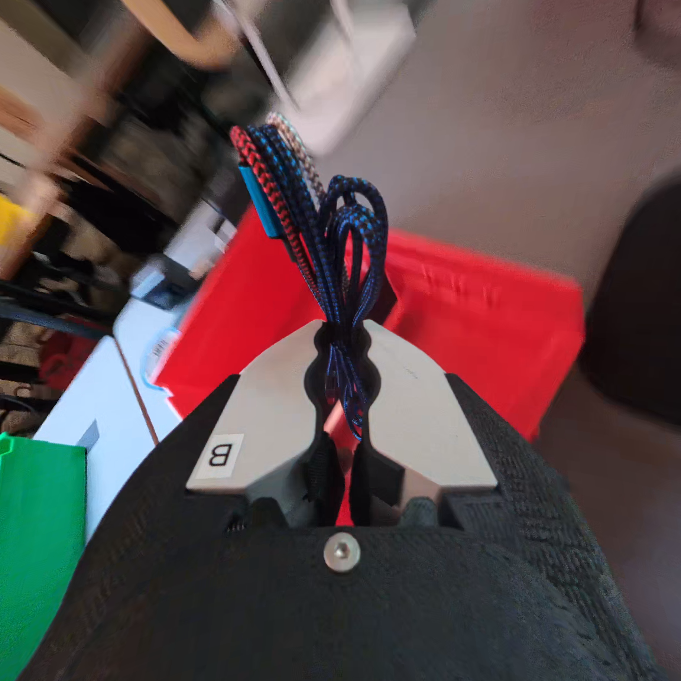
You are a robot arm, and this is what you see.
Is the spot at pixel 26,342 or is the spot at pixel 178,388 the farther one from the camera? The spot at pixel 26,342.
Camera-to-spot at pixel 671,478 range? 0.181 m.
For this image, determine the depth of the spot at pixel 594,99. 0.279 m.
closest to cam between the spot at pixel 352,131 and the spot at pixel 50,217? The spot at pixel 352,131.
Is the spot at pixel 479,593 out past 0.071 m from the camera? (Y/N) N.
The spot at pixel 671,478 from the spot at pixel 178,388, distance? 0.394 m.
